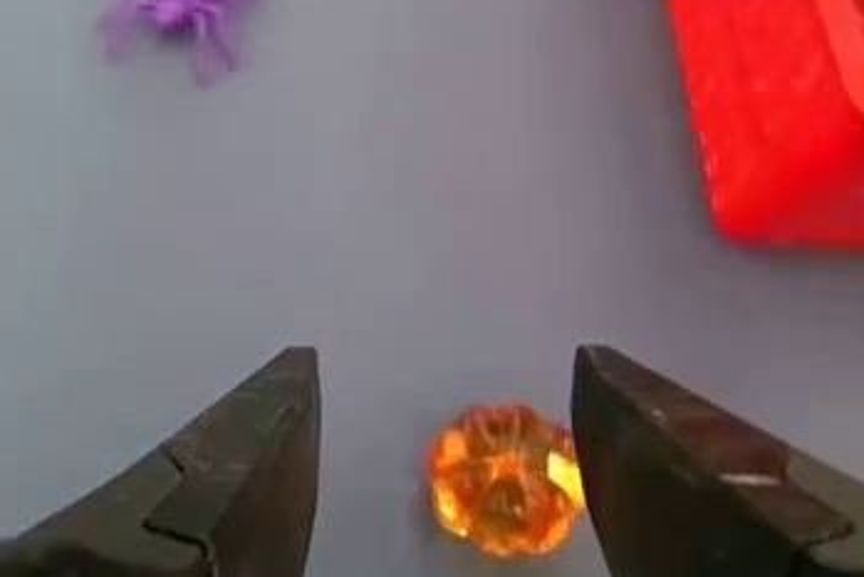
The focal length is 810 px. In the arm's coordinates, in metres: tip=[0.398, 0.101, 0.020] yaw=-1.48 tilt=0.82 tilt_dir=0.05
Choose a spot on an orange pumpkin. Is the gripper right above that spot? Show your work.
Orange pumpkin: pixel (503, 481)
Where the gripper would land: (422, 441)
Gap right in the picture ≈ 0.010 m
Gap up in the picture ≈ -0.008 m
Picture right, in the arm's axes = (cos(yaw), sin(yaw)) = (cos(-1.48), sin(-1.48)) = (0.091, -0.996)
Picture up, in the arm's axes = (-sin(yaw), cos(yaw)) = (0.996, 0.091)
Move = gap right × picture right + gap up × picture up = 0.010 × (0.091, -0.996) + (-0.008) × (0.996, 0.091) = (-0.007, -0.011) m
New position = tip + move = (0.398, 0.101) + (-0.007, -0.011) = (0.391, 0.090) m
Length of the move = √((-0.007)² + (-0.011)²) = 0.013 m
Lined up (within 0.02 m)? 0.013 < 0.02, so yes
